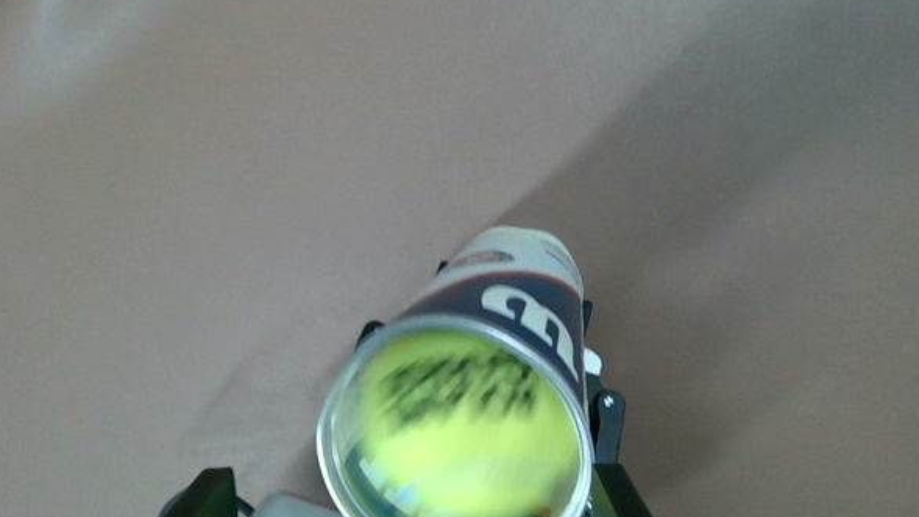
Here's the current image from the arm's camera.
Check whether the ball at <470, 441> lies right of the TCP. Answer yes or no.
yes
